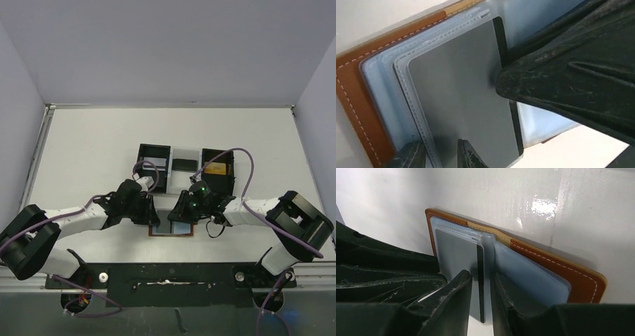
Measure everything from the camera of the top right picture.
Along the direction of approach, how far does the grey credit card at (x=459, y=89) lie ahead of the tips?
The forward offset of the grey credit card at (x=459, y=89) from the gripper's fingertips along the tool axis is 1.9 centimetres.

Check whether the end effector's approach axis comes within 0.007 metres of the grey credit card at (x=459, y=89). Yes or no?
no

